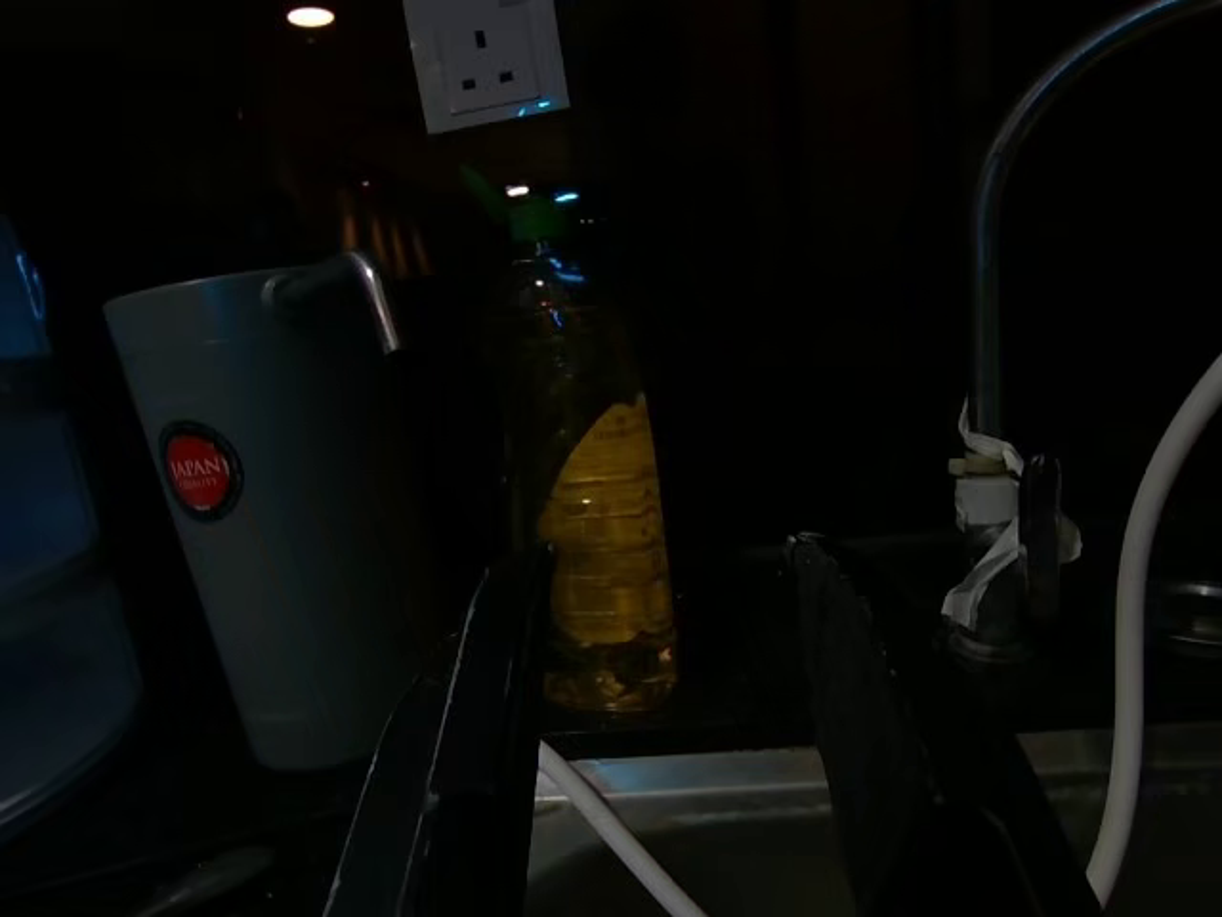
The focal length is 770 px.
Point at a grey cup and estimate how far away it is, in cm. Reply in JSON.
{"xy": [268, 516], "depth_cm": 34.3}
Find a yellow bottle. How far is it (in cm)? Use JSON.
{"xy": [606, 556], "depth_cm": 40.2}
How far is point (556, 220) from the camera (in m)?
0.366
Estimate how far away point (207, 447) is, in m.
0.336
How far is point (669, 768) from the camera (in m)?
0.375
